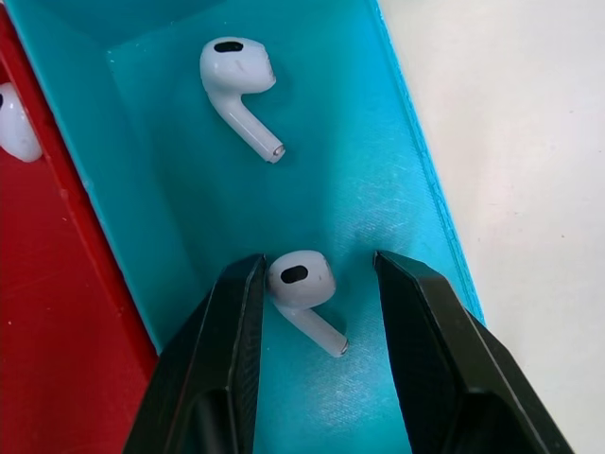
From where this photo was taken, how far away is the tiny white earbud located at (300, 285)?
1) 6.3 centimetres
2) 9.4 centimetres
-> 2)
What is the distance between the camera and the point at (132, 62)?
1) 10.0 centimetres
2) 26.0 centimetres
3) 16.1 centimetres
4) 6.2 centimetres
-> 1)
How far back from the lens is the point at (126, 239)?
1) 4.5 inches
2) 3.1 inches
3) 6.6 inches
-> 2)
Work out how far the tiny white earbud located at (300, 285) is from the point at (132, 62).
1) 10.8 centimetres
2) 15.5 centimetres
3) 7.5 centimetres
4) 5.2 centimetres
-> 3)
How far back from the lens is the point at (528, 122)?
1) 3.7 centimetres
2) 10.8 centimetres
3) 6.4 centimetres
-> 2)
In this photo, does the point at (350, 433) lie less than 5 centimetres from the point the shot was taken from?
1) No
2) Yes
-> 1)
